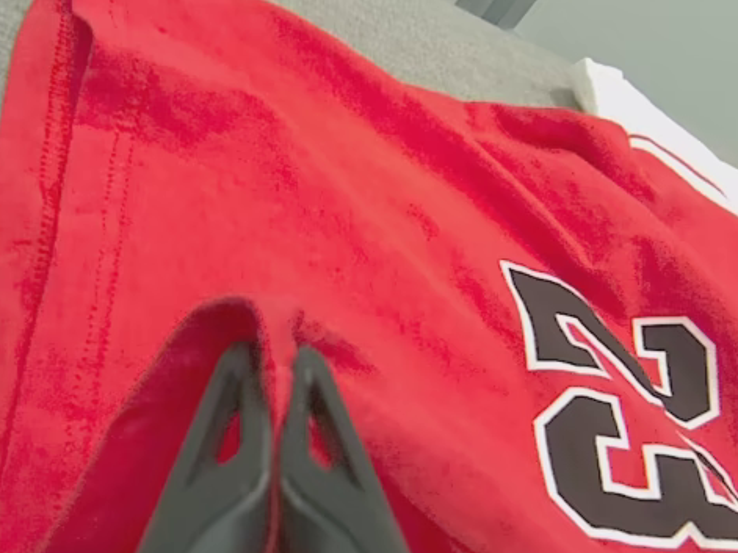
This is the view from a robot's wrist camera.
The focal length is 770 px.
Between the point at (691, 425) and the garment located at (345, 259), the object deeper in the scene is the point at (691, 425).
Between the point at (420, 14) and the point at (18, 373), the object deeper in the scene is the point at (420, 14).
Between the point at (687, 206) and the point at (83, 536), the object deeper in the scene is the point at (687, 206).
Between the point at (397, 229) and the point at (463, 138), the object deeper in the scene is the point at (463, 138).
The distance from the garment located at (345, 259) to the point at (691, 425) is 13 cm.
